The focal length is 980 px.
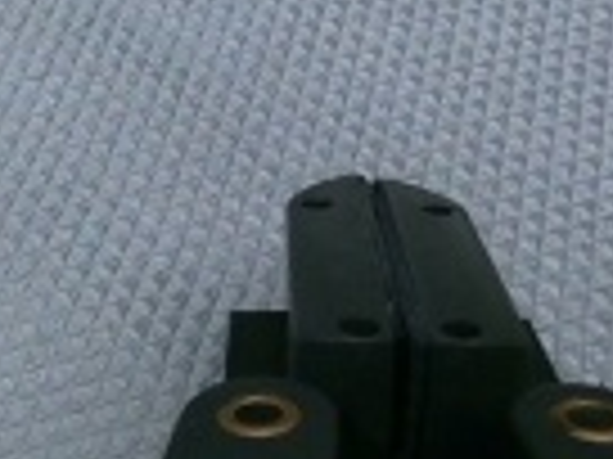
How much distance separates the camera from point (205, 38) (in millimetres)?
123

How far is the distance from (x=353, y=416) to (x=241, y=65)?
2.25 inches

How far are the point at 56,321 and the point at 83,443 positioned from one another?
13 mm

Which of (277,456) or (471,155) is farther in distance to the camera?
(471,155)

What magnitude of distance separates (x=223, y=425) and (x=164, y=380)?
0.097ft

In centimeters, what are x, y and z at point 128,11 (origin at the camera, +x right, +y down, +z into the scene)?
(-2.3, -2.8, 12.5)

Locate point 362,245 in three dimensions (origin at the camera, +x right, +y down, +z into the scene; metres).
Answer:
(0.005, 0.001, 0.092)

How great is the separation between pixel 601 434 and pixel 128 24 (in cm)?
8.1

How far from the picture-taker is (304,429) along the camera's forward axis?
0.07 m

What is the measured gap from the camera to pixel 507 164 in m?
0.11

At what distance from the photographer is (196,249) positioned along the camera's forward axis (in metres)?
0.10

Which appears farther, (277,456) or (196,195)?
(196,195)

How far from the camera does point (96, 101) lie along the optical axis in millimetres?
115

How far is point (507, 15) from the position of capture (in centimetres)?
12.5

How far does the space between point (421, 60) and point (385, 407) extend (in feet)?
0.19

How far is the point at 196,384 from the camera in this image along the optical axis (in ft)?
0.31

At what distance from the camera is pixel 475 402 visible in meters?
0.07

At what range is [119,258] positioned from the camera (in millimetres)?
101

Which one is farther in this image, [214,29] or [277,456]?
[214,29]

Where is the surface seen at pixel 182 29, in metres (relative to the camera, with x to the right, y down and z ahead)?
(-0.016, -0.025, 0.124)

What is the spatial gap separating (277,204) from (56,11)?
42 mm
